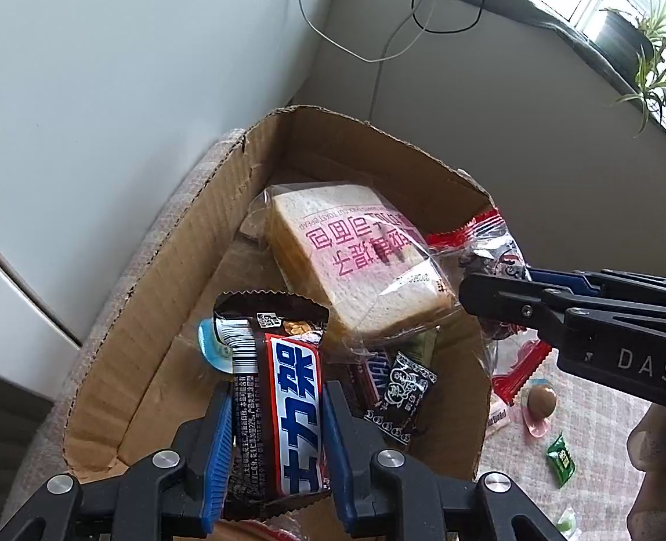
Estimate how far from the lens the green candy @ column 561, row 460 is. 21.9 cm
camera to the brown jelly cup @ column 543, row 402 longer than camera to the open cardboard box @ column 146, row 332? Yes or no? yes
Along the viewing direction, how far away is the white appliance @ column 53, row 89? 9.2 cm
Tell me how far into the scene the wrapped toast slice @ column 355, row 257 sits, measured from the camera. 18.7 cm
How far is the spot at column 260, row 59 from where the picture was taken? 31.3 cm
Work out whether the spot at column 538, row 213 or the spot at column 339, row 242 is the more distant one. the spot at column 538, row 213
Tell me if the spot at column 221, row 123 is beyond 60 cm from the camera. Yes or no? no
